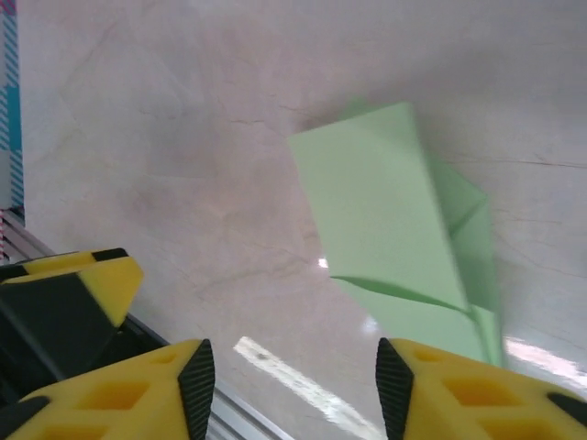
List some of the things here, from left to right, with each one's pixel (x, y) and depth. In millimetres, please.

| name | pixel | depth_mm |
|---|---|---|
| black and yellow object | [58, 313] | 171 |
| green folded paper | [402, 233] | 213 |

